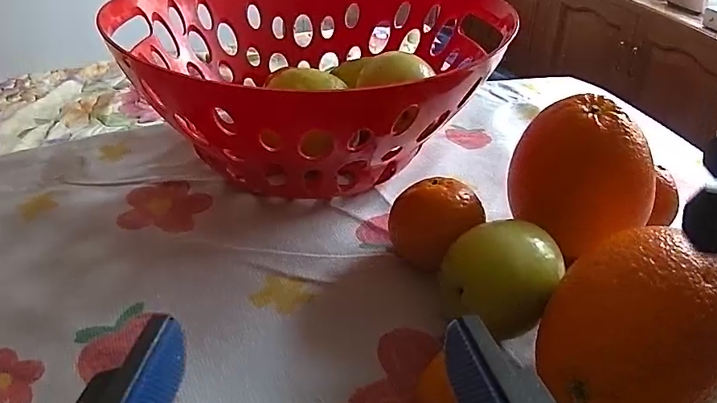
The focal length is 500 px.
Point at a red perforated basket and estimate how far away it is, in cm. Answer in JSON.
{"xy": [193, 50], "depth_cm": 34.2}
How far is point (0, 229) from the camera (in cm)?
24.9
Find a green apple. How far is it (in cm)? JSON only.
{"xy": [390, 68], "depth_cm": 25.4}
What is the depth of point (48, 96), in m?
1.036
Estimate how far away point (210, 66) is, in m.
0.347
